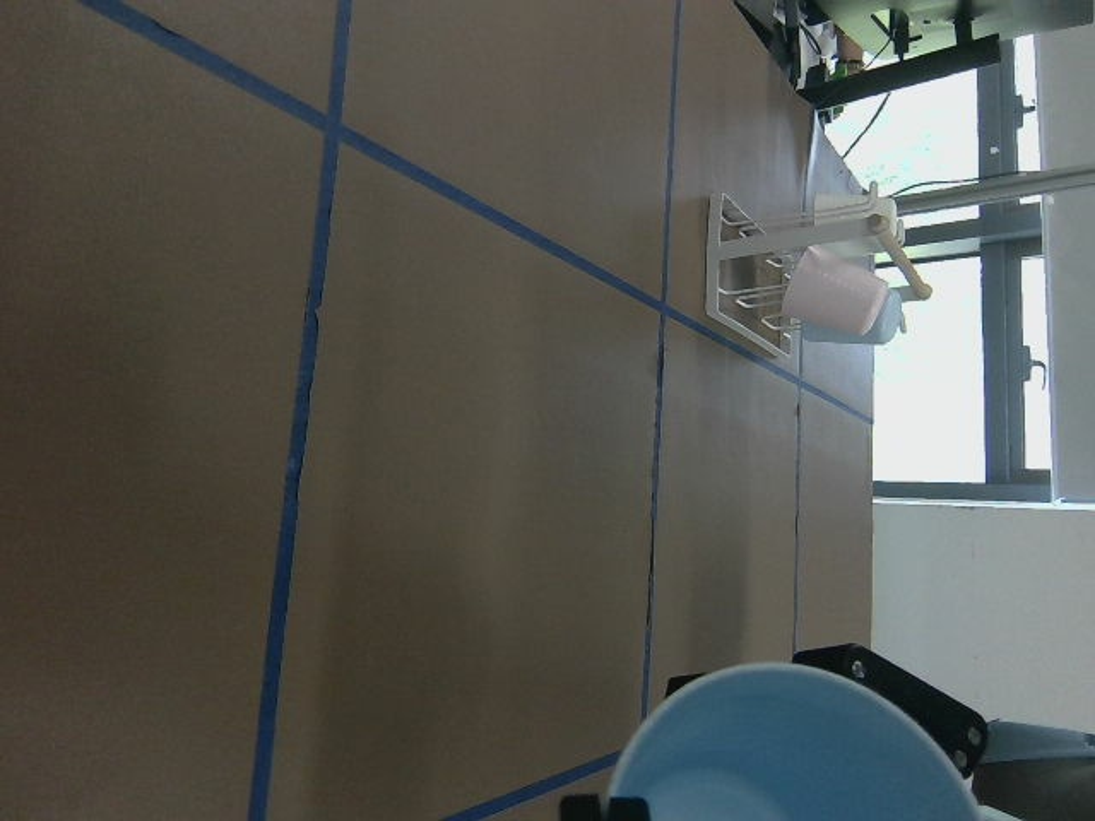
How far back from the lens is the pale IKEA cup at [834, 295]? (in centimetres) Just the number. 77
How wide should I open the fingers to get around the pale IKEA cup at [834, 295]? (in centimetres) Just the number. 9
